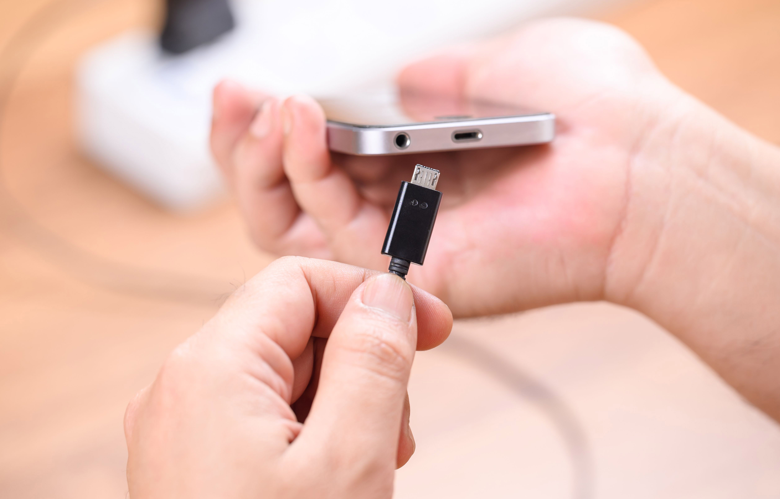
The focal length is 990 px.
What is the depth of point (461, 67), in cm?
38.4
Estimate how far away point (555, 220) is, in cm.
31.8
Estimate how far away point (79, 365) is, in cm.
37.5
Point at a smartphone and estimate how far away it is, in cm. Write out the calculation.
Pixel: (429, 125)
Opposite edges: (328, 122), (553, 127)
Size in the image = √((553 − 328)² + (127 − 122)²) = 225 px
Physical size ≈ 6.9 cm
Depth = focal length × physical size / size in the image = 990 × 6.9 / 225 = 30.4 cm
